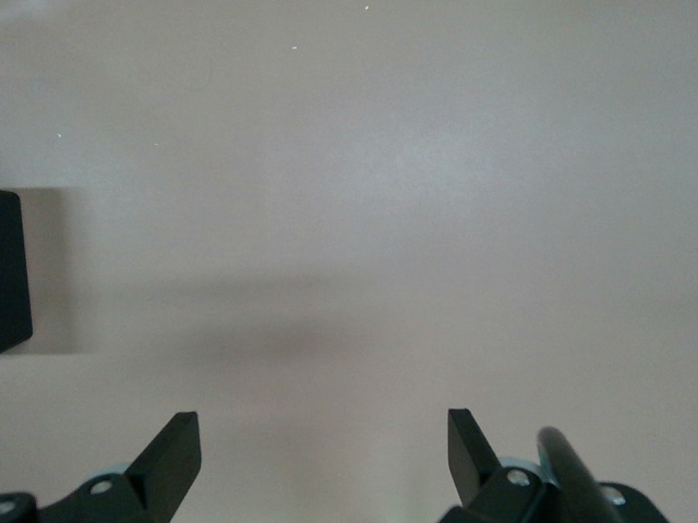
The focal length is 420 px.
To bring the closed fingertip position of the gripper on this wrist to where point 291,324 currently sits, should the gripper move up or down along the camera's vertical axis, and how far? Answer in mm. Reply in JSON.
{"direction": "down", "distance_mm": 33}

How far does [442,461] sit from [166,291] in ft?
1.66

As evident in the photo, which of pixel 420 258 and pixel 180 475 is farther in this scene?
pixel 420 258

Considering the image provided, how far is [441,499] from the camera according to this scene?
675 mm

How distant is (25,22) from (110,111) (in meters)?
0.16

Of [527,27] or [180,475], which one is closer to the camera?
[180,475]

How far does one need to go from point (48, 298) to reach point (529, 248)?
2.396ft

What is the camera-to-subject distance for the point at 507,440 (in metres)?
0.66

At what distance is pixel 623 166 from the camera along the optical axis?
1.989 ft

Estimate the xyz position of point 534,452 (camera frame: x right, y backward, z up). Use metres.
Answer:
(0.290, -0.662, -0.300)

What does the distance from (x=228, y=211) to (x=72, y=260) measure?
25.1 cm

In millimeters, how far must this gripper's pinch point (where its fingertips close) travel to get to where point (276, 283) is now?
481

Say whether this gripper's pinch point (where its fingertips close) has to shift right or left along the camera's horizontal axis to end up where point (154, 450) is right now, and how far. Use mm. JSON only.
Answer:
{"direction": "left", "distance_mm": 51}

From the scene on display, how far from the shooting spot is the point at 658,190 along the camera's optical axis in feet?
2.00

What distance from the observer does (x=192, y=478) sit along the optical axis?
0.16 metres

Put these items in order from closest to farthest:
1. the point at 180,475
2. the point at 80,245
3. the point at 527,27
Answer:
1. the point at 180,475
2. the point at 527,27
3. the point at 80,245

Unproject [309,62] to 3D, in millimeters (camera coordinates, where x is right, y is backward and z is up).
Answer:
(-60, -594, 284)

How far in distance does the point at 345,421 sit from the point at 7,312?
0.51 meters

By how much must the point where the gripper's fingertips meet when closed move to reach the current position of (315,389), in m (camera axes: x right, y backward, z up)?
(-0.045, -0.489, -0.136)

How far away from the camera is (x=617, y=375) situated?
2.116 ft

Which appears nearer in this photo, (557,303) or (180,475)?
(180,475)

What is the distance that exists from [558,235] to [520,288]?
9.5cm

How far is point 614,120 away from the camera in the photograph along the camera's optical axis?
59.9 cm

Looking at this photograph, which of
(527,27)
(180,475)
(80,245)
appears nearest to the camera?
(180,475)

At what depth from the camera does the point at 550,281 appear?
628 millimetres

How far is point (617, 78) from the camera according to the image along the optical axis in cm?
59.1

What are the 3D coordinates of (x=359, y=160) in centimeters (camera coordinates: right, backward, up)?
(1.1, -61.0, 14.8)
